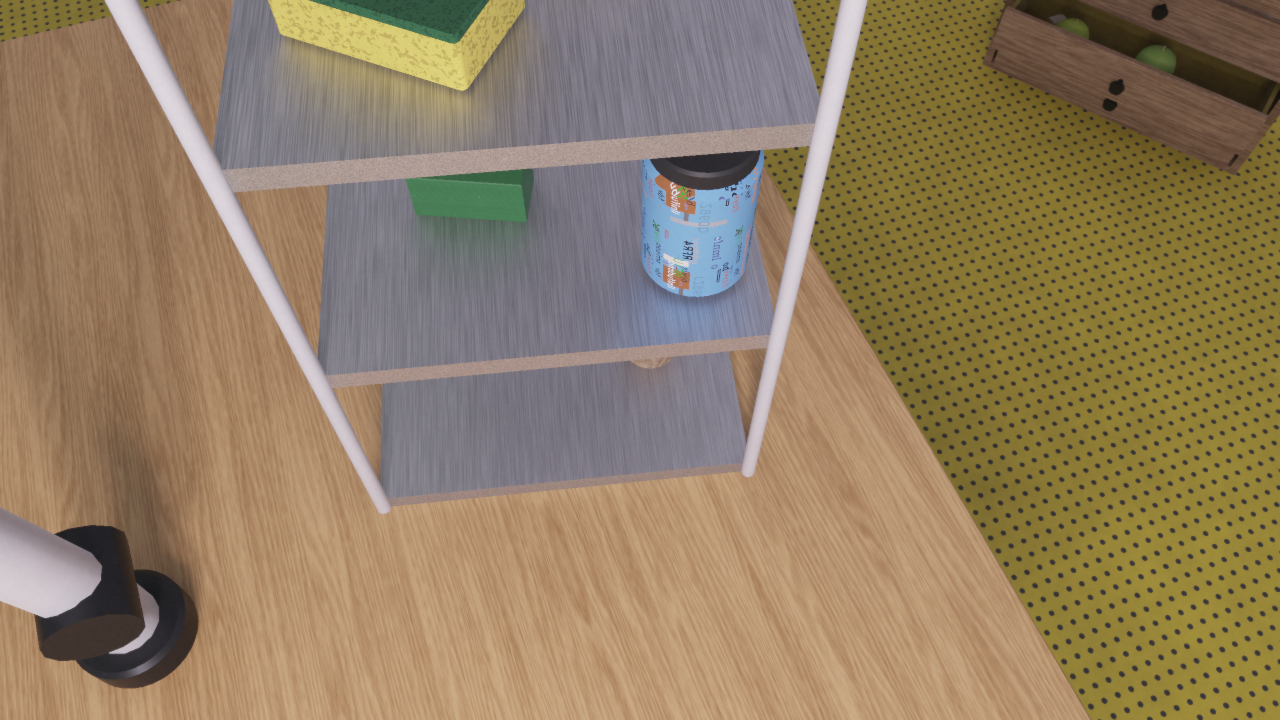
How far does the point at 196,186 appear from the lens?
1030 millimetres

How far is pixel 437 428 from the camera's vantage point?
2.860ft

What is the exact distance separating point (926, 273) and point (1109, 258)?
1.147 feet

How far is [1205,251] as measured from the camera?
6.324 feet

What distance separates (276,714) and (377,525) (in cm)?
16.0

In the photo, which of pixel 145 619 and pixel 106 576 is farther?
pixel 145 619

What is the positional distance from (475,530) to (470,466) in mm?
53

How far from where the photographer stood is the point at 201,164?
1.600 ft

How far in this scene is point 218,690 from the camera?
77.4 cm

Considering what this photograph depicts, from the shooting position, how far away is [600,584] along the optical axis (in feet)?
2.685

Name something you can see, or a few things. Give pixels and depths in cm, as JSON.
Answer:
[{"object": "jar", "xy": [699, 219], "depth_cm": 62.6}]

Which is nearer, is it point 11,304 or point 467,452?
point 467,452

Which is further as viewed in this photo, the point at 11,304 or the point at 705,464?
the point at 11,304

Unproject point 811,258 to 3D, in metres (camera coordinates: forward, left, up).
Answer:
(0.989, -0.165, 0.098)

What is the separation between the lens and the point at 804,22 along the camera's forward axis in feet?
7.375

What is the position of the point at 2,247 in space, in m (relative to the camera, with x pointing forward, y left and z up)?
(0.989, 0.614, 0.108)

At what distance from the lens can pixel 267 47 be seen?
54.5 centimetres

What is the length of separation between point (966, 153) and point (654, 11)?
163.8 centimetres
